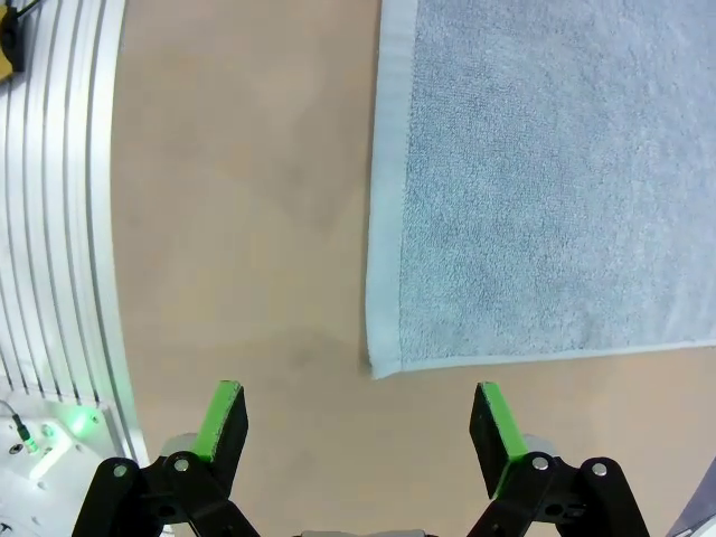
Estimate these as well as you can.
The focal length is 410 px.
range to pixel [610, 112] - 19.8 cm
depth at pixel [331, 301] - 21.8 cm
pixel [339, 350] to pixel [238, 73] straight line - 16.0 cm
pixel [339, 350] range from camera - 22.7 cm
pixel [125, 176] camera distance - 19.0 cm
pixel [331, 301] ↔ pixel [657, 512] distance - 46.5 cm
